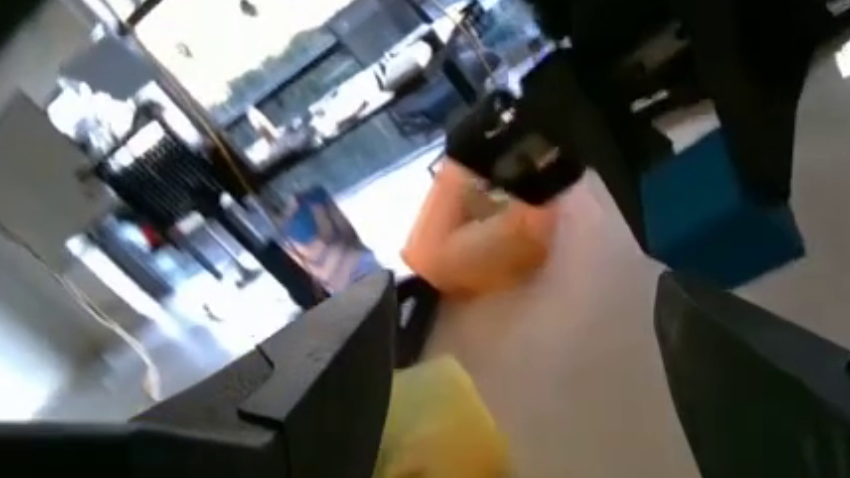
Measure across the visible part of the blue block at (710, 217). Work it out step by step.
Actual size ≈ 3.9 cm
Edge pixels: (675, 157), (748, 280)
Size in pixels = √((748 - 675)² + (280 - 157)²) = 143 px
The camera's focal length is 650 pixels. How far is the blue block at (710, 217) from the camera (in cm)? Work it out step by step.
Distance from the camera = focal length × actual size / size in pixels = 650 × 3.9 / 143 = 17.7 cm
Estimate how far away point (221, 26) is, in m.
3.469
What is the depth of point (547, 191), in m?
0.290
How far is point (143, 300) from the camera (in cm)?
418.7
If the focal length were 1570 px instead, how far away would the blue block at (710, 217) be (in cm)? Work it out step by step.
Distance from the camera = focal length × actual size / size in pixels = 1570 × 3.9 / 143 = 42.8 cm
